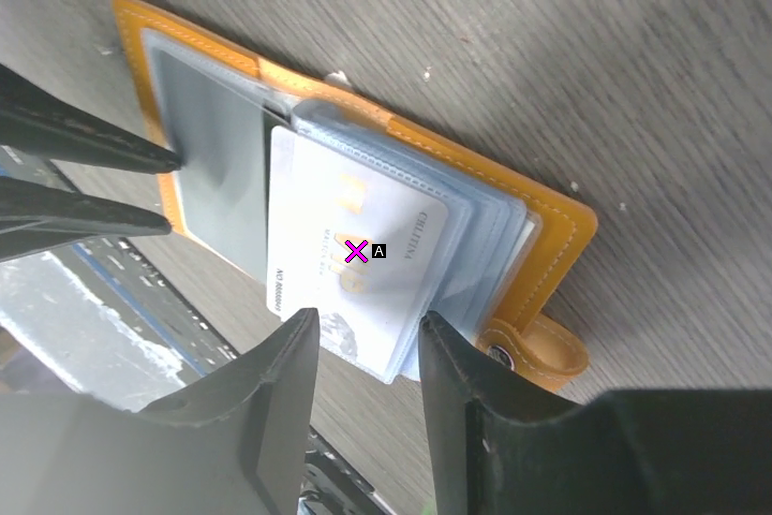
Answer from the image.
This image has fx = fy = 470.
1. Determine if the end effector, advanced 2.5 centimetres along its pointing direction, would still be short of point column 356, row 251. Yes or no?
No.
